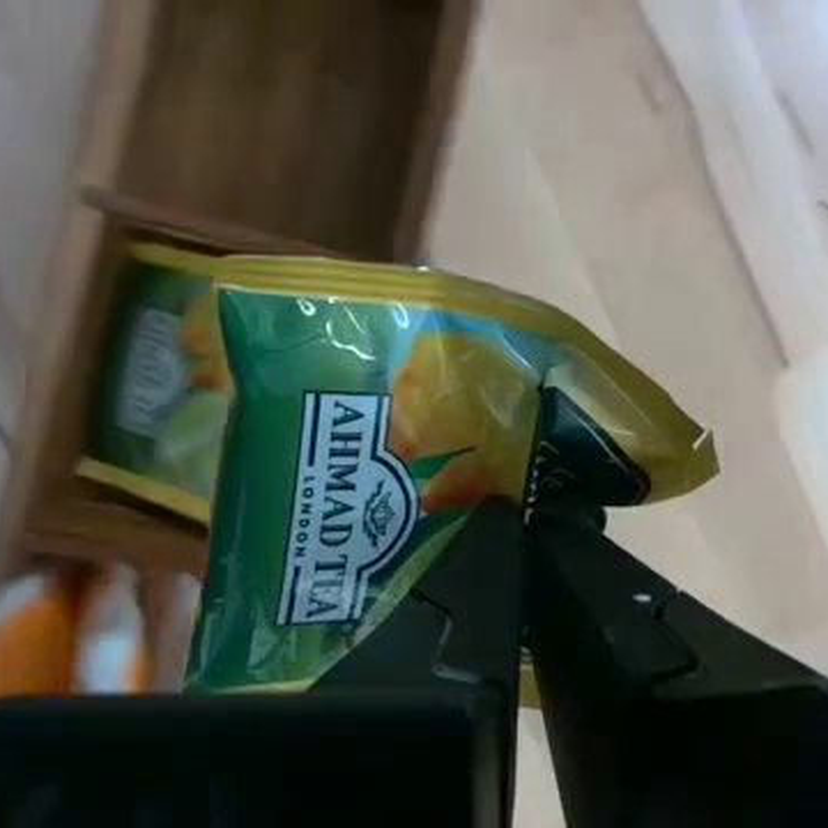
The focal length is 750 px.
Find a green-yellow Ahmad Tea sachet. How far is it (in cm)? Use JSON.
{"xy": [428, 389], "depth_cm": 9.9}
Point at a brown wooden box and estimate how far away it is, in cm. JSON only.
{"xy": [270, 106], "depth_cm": 20.5}
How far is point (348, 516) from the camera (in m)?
0.098
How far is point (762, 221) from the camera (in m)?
0.259
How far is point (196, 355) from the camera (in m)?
0.180
